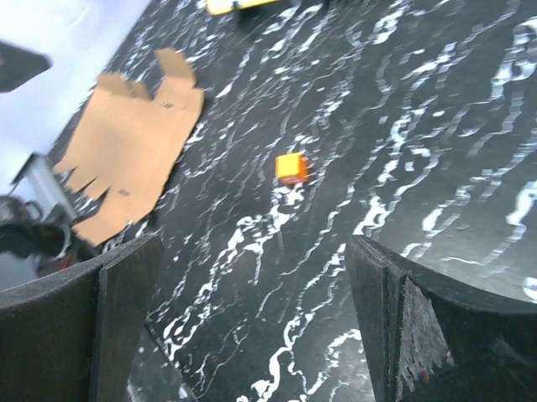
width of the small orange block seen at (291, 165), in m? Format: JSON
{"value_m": 0.039}
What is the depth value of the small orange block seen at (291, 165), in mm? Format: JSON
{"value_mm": 401}
